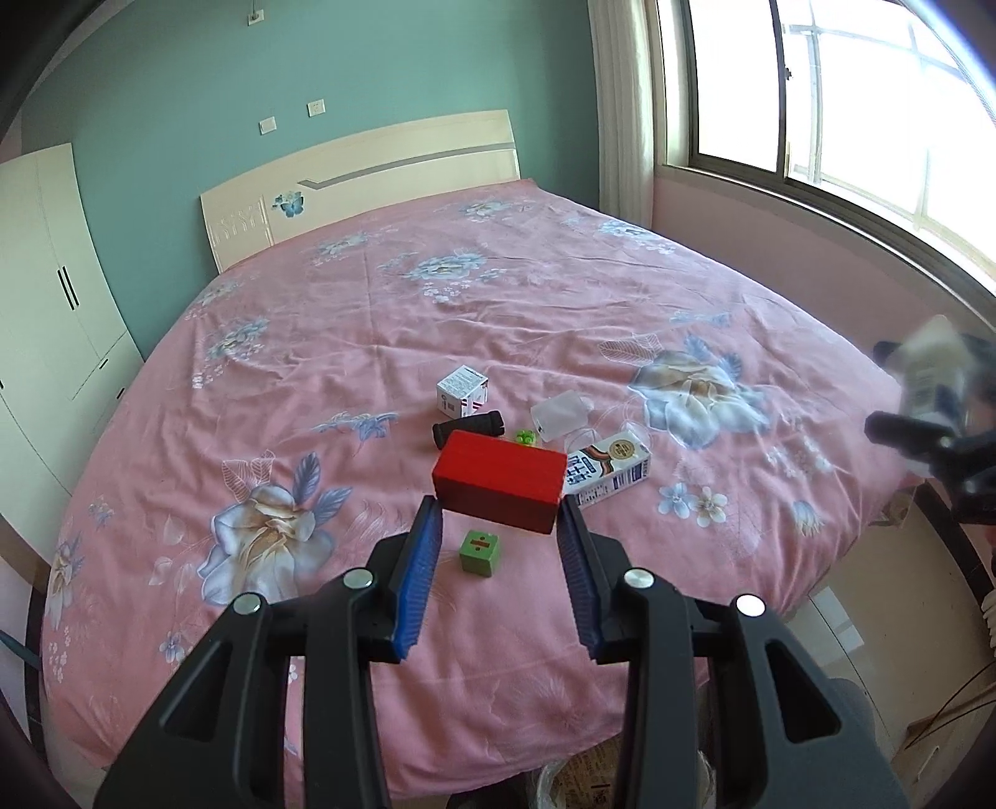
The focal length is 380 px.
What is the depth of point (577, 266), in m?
0.859
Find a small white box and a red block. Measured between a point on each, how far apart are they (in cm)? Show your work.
Small white box: pixel (460, 389), depth ≈ 48.4 cm
Red block: pixel (499, 481), depth ≈ 11.3 cm
Gap across the image ≈ 7.3 cm
Depth gap = 48.4 - 11.3 = 37.1 cm
Straight-line distance = √(gap across the image² + depth gap²) = √(7.3² + 37.1²) = 37.8 cm
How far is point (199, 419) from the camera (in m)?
0.578
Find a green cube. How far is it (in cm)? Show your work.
Position in the image: (479, 553)
Edge pixels: (460, 547), (498, 559)
Size in pixels = √((498 - 460)² + (559 - 547)²) = 40 px
Actual size ≈ 3.6 cm
Distance from the camera = focal length × actual size / size in pixels = 380 × 3.6 / 40 = 34.2 cm
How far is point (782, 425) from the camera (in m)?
0.428
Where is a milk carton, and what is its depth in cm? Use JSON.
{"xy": [609, 467], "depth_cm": 37.5}
